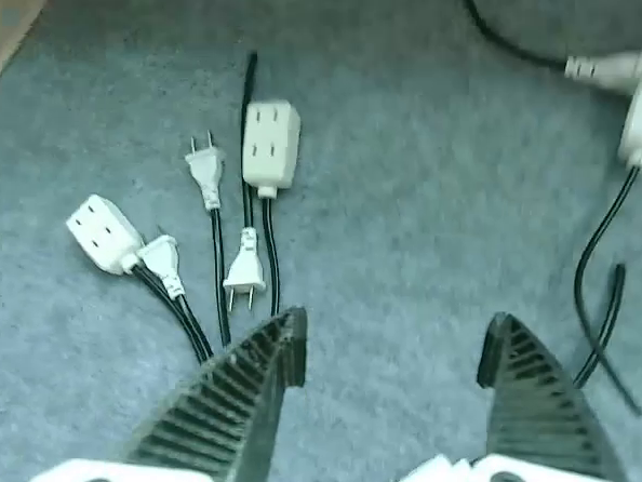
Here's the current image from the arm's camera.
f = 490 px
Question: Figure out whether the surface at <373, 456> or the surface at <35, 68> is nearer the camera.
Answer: surface at <373, 456>

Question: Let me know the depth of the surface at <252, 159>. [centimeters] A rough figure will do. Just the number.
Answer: 28

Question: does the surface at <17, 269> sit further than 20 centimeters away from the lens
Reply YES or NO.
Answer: YES.

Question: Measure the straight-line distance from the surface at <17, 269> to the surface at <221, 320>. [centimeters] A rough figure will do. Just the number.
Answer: 15

